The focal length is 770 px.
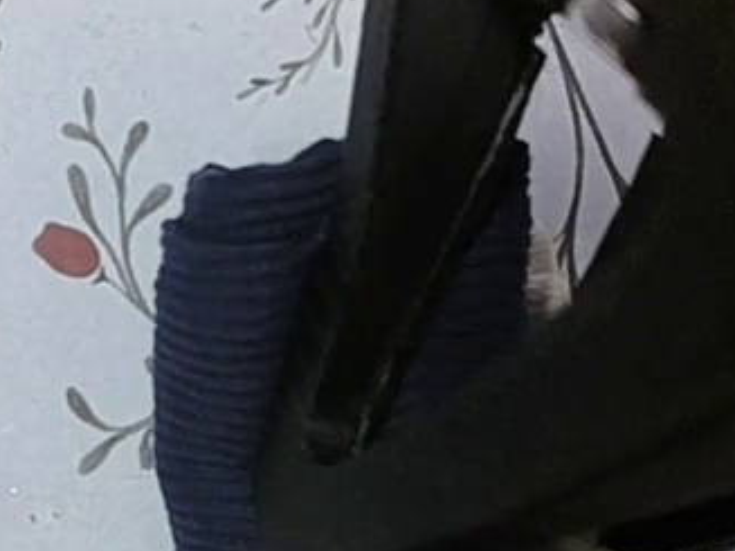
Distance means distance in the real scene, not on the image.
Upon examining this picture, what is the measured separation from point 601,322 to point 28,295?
9.2 cm

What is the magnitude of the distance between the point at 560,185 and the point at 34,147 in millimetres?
85

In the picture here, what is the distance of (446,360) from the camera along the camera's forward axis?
71 millimetres

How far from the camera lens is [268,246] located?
0.252 feet

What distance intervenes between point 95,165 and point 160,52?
2.1 cm

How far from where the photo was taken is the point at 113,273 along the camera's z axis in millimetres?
109

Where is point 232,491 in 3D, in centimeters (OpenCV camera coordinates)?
(-1.4, 2.3, 7.7)

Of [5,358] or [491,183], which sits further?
[5,358]

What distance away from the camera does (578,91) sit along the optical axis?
0.13m

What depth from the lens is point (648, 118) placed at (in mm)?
130

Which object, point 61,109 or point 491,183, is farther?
point 61,109

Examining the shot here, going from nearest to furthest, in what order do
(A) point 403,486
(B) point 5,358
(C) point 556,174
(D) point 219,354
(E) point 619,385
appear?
(E) point 619,385, (A) point 403,486, (D) point 219,354, (B) point 5,358, (C) point 556,174

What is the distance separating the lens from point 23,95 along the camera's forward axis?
4.28 inches

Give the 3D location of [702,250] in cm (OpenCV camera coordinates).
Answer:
(1.5, -0.1, 3.2)

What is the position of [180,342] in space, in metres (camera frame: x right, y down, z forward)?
(-0.021, 0.007, 0.083)

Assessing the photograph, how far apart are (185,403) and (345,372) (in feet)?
0.07

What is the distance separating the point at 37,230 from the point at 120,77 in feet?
0.09

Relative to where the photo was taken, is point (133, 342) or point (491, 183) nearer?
point (491, 183)

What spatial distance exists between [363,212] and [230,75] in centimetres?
5.7

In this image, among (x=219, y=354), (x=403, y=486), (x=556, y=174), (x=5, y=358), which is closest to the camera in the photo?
(x=403, y=486)

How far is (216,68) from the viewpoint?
0.12m

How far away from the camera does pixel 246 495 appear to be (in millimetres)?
77

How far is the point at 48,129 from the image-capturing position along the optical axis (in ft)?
0.36
